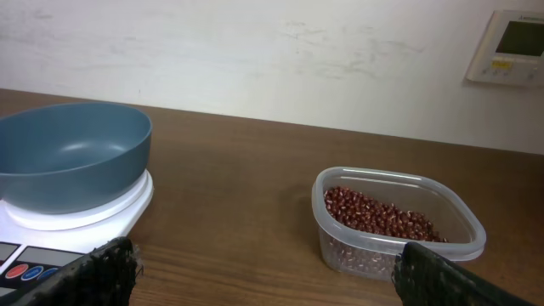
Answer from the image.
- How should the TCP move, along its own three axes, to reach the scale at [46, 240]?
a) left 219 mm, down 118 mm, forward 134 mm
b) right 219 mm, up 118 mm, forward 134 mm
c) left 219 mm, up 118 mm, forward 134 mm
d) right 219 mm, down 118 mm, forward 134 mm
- a)
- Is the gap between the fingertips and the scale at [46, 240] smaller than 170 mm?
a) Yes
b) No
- b)
